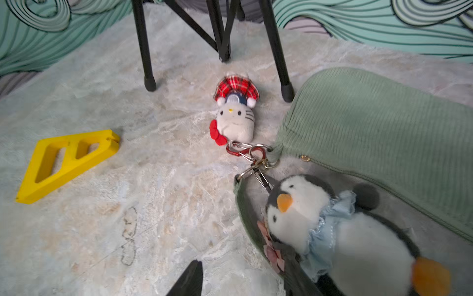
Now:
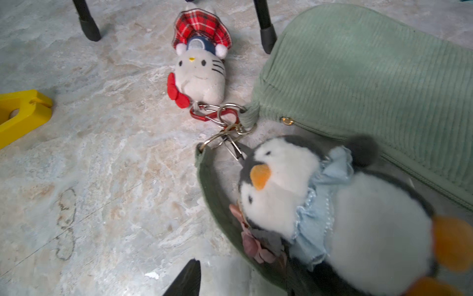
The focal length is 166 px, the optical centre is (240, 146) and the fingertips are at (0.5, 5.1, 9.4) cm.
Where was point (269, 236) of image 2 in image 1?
[286, 249]
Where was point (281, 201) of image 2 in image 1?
[298, 224]
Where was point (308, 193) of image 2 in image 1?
[319, 221]
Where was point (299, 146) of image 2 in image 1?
[315, 184]
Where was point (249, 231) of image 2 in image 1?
[271, 243]
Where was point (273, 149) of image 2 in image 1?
[295, 183]
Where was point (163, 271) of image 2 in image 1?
[205, 280]
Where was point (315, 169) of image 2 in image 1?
[326, 204]
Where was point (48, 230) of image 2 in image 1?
[115, 240]
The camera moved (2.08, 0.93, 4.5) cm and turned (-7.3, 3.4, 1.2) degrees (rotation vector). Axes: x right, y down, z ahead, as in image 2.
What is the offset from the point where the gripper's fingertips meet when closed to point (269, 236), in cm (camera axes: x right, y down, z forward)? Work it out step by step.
Match in image 1: (286, 249)
Lens distortion: small, but non-square pixels can throw off triangulation
Estimated depth ~ 10.0 cm
Right of the camera ~ 1.7 cm
Down from the camera ~ 5.1 cm
From the fingertips = (right, down, depth) - fingertips = (1.7, 5.1, 10.0) - (0.5, 5.1, 9.4) = (1.2, 0.0, 0.6) cm
Between the fingers? maybe
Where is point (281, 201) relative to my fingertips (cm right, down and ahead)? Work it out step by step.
Match in image 1: (298, 224)
Lens distortion: small
Without the rotation = (298, 224) rotated by (7.3, -3.4, -1.2) degrees = (286, 197)
Shift in x = 286 - 281 = 5 px, too small to triangulate
Estimated depth ~ 9.5 cm
Right of the camera ~ 2.3 cm
Down from the camera ~ 3.0 cm
From the fingertips = (right, down, depth) - fingertips = (2.3, 3.0, 9.5) - (0.5, 5.1, 9.4) = (1.8, -2.1, 0.1) cm
Between the fingers? no
